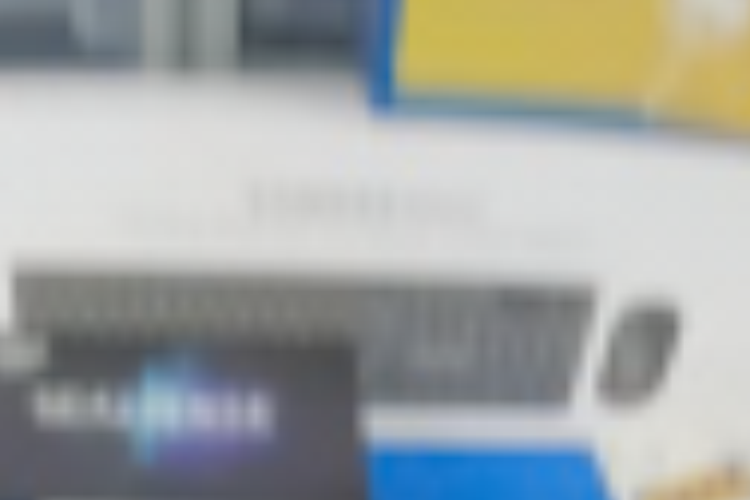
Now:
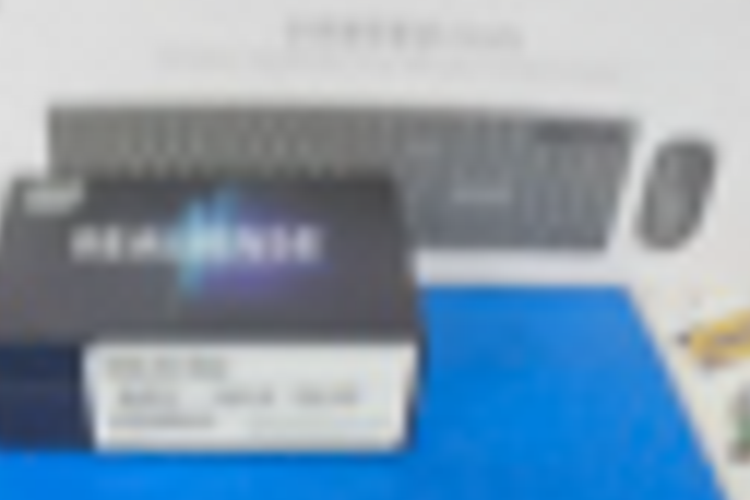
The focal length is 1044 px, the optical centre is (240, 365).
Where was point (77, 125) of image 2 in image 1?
[41, 284]
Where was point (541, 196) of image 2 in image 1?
[503, 357]
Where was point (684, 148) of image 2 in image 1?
[648, 311]
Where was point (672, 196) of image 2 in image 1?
[636, 354]
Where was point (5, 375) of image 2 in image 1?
out of view
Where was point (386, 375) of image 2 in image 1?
out of view
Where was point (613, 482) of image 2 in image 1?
out of view
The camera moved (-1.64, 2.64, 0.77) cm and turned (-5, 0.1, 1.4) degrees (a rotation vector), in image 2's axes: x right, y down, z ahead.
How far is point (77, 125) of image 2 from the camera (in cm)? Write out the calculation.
Same point in image 1: (41, 284)
Lens distortion: too large to triangulate
Depth by eye ≈ 37.6 cm
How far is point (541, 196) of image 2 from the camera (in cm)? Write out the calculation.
Same point in image 1: (503, 357)
Lens distortion: too large to triangulate
Depth by eye ≈ 40.0 cm
